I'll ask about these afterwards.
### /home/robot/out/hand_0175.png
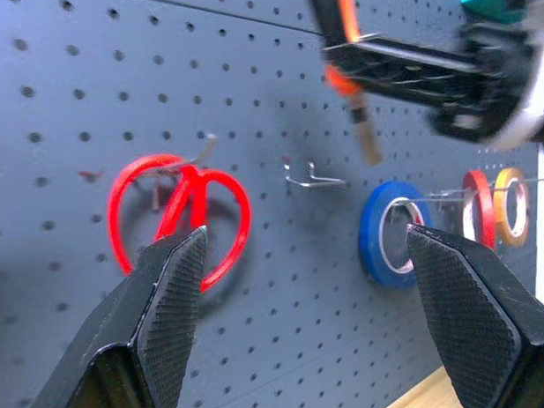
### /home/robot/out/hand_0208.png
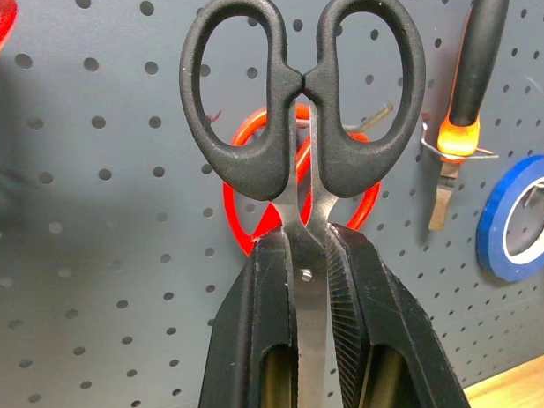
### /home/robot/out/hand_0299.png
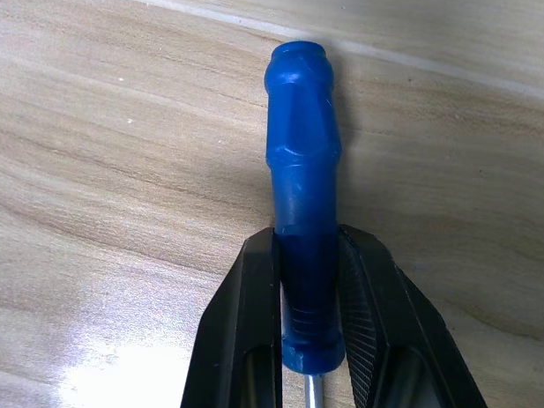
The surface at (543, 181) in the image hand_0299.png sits 10.8 cm from the camera.
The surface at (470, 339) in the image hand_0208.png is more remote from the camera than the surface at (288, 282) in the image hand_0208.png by 27.1 cm.
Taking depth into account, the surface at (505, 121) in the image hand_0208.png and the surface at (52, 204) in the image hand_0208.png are 30.9 cm apart.
